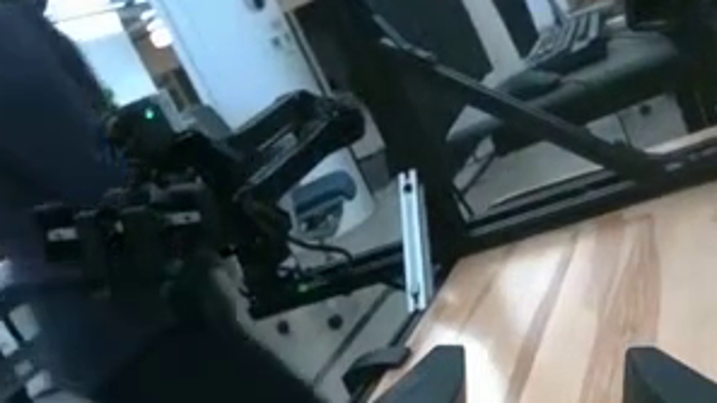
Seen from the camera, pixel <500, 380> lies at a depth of 53.7 centimeters.
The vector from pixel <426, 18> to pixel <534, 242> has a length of 350.1 centimeters.
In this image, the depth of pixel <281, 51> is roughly 441.4 centimeters.
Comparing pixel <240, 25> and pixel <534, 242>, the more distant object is pixel <240, 25>.
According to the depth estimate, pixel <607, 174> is 77.4 centimeters from the camera.
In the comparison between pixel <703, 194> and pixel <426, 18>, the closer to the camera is pixel <703, 194>.
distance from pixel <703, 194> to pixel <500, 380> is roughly 28.6 centimeters
